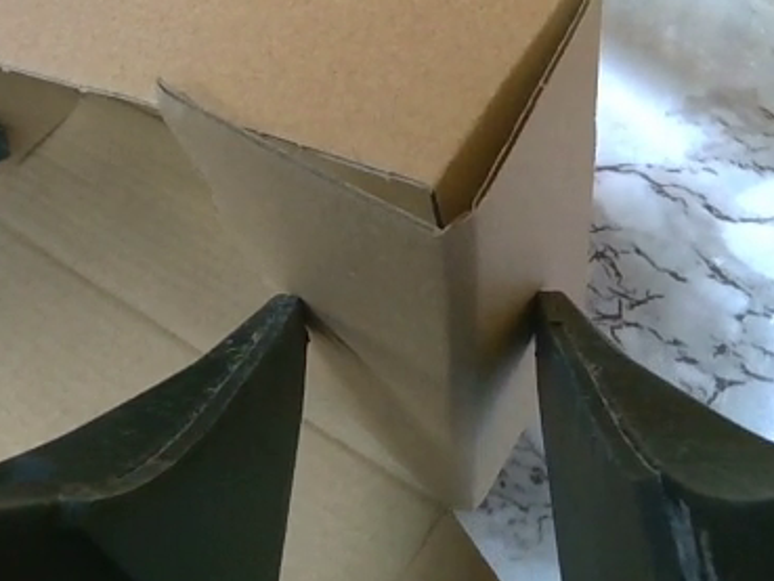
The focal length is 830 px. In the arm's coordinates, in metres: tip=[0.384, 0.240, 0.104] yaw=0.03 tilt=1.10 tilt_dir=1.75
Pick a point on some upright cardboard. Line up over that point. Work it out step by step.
Upright cardboard: pixel (447, 261)
Where the gripper would land: (418, 310)
Gap right in the picture ≈ 0.018 m
Gap up in the picture ≈ 0.003 m
Picture right, in the arm's axes = (cos(yaw), sin(yaw)) = (cos(0.03), sin(0.03)) = (1.000, 0.030)
Picture up, in the arm's axes = (-sin(yaw), cos(yaw)) = (-0.030, 1.000)
Move = gap right × picture right + gap up × picture up = 0.018 × (1.000, 0.030) + 0.003 × (-0.030, 1.000) = (0.018, 0.004) m
Target = tip + move = (0.384, 0.240) + (0.018, 0.004) = (0.402, 0.244) m
Distance to move = √(0.018² + 0.004²) = 0.018 m
Lined up before the move (within 0.02 m)? 0.018 < 0.02, so yes
